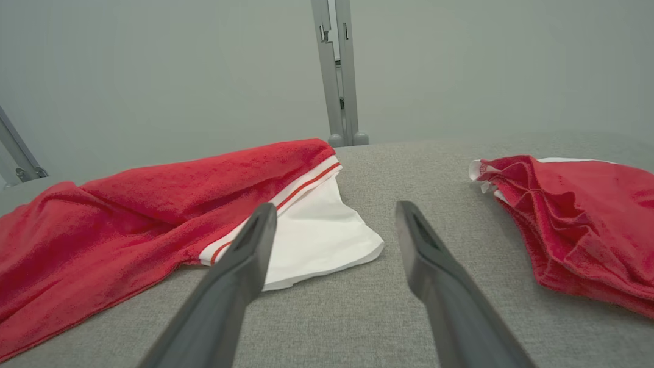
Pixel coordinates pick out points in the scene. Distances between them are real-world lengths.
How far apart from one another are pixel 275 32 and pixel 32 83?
71.0cm

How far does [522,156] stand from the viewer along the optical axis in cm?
22.6

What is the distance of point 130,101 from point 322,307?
2.814 ft

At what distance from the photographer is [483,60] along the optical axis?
2.249 ft

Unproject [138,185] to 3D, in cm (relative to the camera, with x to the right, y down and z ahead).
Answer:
(-16.4, 0.2, 25.8)

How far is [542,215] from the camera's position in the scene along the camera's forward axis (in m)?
0.191

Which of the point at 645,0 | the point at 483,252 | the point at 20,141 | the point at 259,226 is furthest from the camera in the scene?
the point at 20,141

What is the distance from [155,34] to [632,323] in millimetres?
921

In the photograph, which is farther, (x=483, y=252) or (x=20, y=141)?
(x=20, y=141)

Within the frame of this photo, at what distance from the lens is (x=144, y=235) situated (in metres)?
0.279

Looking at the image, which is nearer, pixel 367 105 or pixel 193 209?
pixel 193 209

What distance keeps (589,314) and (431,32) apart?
2.107 feet

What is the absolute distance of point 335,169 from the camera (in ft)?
0.963

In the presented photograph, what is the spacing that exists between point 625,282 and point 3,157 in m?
1.313

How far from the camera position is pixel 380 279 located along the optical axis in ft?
0.732

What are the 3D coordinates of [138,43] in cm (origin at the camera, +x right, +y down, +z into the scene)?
(-46.6, -34.6, 72.5)

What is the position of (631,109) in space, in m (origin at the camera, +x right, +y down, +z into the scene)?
(0.743, -0.182, 0.706)

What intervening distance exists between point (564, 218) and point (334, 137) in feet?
2.175

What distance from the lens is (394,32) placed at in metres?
0.672

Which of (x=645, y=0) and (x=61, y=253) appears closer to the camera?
(x=61, y=253)

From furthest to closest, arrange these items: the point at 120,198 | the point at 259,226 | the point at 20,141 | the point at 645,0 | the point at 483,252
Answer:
1. the point at 20,141
2. the point at 645,0
3. the point at 120,198
4. the point at 483,252
5. the point at 259,226

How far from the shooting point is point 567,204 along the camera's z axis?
0.181m

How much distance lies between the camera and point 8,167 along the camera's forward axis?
0.841 metres
